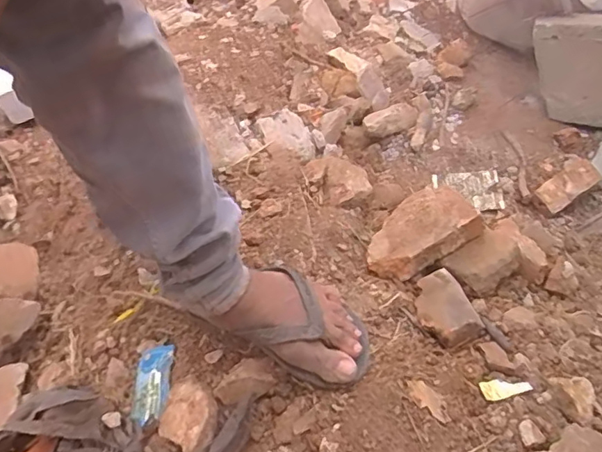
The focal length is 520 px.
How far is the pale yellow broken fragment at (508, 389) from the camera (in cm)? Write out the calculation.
Edge pixels: (481, 393), (530, 384)
True span: about 5.4 cm
Span in pixels = sqrt((530 - 481)^2 + (393 - 384)^2) = 50 px
Depth = focal length * true span / span in pixels = 520 * 5.4 / 50 = 56.2 cm
